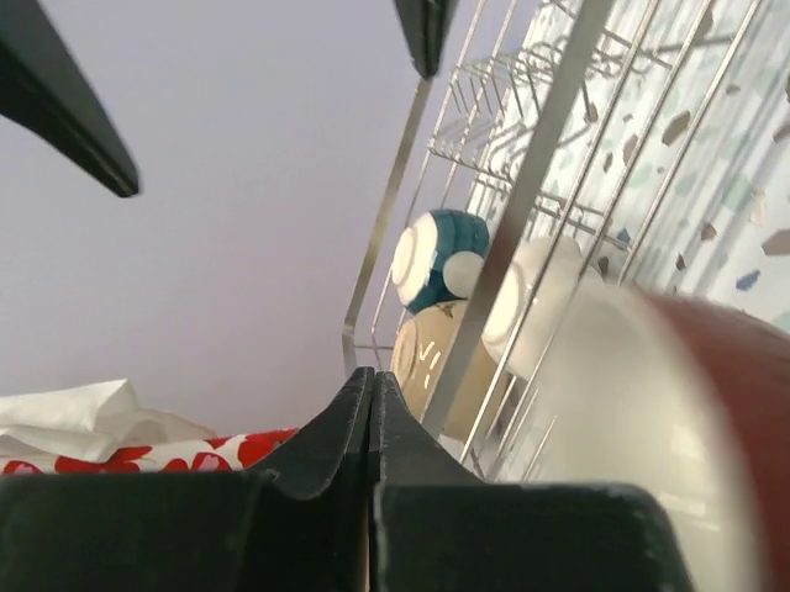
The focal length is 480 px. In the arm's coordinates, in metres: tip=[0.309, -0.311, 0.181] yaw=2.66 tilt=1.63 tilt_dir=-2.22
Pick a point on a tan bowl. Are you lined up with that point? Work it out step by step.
Tan bowl: pixel (424, 339)
Where the gripper would land if lowered straight down: (785, 478)
Gap right in the image ≈ -0.120 m
Gap up in the image ≈ 0.166 m
Image right, in the arm's axes = (cos(yaw), sin(yaw)) = (cos(2.66), sin(2.66)) = (-0.886, 0.463)
Image up, in the arm's axes = (-sin(yaw), cos(yaw)) = (-0.463, -0.886)
Move = gap right × image right + gap up × image up = -0.120 × (-0.886, 0.463) + 0.166 × (-0.463, -0.886) = (0.029, -0.203) m
Target = tip + move = (0.309, -0.311) + (0.029, -0.203) = (0.338, -0.514) m
Length of the move = √(0.029² + (-0.203)²) = 0.205 m
Lined up (within 0.02 m)? 0.205 ≥ 0.02, so no
